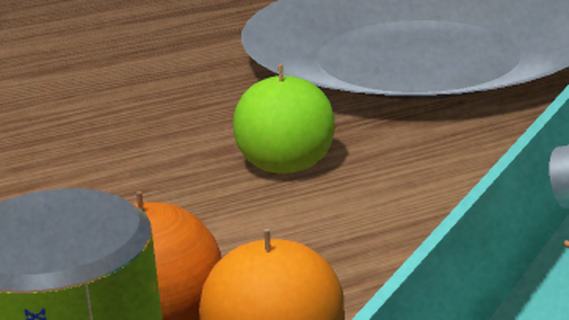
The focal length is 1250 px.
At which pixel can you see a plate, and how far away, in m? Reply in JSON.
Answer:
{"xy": [417, 35], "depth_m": 0.941}

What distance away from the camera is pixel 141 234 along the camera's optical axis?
45.8 cm

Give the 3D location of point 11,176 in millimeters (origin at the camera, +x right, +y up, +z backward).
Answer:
(-164, -10, -764)

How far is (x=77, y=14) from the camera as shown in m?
1.04

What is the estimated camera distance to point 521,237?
23.84 inches

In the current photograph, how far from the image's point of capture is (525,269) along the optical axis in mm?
621

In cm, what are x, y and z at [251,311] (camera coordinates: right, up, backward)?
(-1.4, -6.3, -52.4)

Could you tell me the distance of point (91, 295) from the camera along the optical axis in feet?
1.44

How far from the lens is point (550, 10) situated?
93.3 centimetres

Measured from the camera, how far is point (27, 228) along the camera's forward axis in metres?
0.46

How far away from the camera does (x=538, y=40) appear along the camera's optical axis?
0.91m
